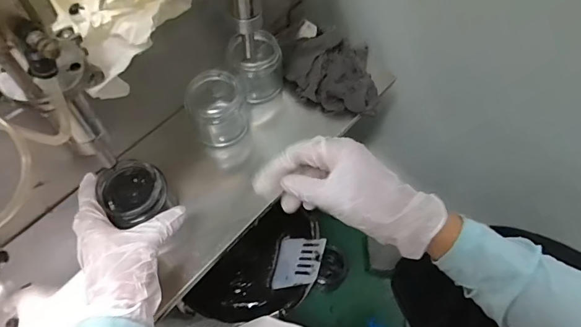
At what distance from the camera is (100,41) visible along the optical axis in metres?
0.350

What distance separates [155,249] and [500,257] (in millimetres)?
270

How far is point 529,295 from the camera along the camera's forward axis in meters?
0.288

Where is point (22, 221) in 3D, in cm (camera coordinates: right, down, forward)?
(-28.4, 6.1, 44.2)

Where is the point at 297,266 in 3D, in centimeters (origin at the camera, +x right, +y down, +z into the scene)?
(1.2, 17.0, 68.6)

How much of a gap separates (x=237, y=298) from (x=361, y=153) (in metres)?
0.475

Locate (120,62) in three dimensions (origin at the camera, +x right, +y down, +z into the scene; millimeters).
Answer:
(-148, -88, 363)

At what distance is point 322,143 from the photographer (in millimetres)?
337

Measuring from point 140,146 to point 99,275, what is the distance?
20.1 centimetres

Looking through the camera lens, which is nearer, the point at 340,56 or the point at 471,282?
the point at 471,282

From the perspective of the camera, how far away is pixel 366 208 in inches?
12.09

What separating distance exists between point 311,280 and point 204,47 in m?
0.381

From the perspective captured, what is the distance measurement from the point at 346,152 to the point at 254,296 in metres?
0.467

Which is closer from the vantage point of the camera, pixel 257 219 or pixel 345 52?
pixel 257 219

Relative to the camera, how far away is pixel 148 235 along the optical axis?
1.182ft

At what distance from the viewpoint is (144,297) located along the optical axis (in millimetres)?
325

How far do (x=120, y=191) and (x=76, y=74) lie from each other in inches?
7.31

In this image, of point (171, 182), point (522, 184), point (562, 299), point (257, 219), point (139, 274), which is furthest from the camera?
point (522, 184)

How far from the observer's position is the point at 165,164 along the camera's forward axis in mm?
512

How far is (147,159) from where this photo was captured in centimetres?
50.0

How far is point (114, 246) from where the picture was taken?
0.339 m

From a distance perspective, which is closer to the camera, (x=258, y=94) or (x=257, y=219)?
(x=257, y=219)

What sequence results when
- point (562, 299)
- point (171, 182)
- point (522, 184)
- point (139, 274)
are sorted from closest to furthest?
1. point (562, 299)
2. point (139, 274)
3. point (171, 182)
4. point (522, 184)
